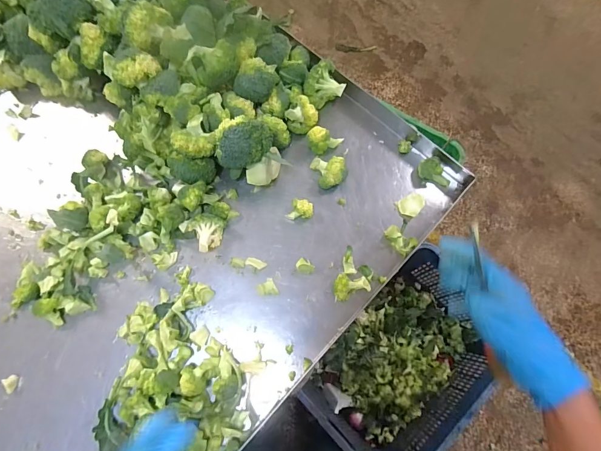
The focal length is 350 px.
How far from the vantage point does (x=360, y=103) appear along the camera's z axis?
551 mm

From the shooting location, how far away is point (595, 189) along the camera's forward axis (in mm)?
1367

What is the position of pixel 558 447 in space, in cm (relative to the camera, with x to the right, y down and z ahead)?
(22.4, 19.2, 29.8)

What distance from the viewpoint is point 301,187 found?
0.523 metres

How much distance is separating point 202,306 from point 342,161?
0.917 feet

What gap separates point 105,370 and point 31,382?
0.092 m

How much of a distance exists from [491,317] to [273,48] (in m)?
0.457

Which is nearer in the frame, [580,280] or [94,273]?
[94,273]

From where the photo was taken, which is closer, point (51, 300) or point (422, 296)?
point (51, 300)

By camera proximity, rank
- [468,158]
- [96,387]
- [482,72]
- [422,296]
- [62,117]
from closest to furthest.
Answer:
[96,387], [62,117], [422,296], [468,158], [482,72]

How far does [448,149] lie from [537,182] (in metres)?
0.541

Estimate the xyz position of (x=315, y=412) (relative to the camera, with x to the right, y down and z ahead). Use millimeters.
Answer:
(41, 486, 912)

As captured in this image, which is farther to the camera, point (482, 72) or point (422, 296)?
point (482, 72)

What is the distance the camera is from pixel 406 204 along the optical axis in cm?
50.2

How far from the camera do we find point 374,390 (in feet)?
3.535

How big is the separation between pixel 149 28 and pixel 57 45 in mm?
156

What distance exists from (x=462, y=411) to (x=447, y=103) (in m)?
1.195

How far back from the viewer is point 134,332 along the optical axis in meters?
0.453

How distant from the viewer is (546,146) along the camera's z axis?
56.58 inches

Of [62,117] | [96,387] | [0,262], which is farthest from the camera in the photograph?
[62,117]

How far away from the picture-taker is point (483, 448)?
112.4 cm

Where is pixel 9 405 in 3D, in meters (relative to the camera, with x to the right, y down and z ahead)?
(-0.356, 0.221, 0.443)

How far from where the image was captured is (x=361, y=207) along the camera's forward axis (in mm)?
514
